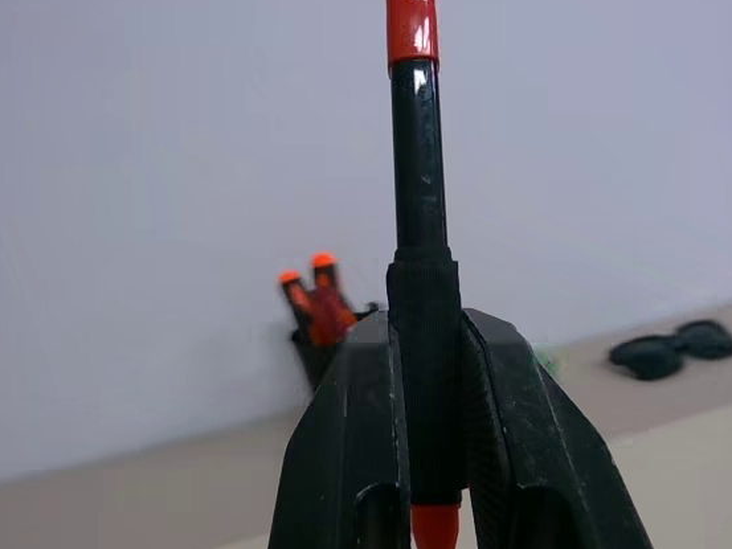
Of pixel <493, 371> and pixel <437, 172>, the one nearer the lens is pixel <493, 371>.
Measured from the camera, pixel <422, 348> is 90 millimetres away.
Between pixel <700, 361> and pixel <523, 372>, the one lying at greater depth is pixel <700, 361>.
Measured in 3D, the distance from pixel <422, 348> to pixel <411, 147> is 36 millimetres.
From where the picture was taken, pixel <411, 147> is about 94 millimetres away.
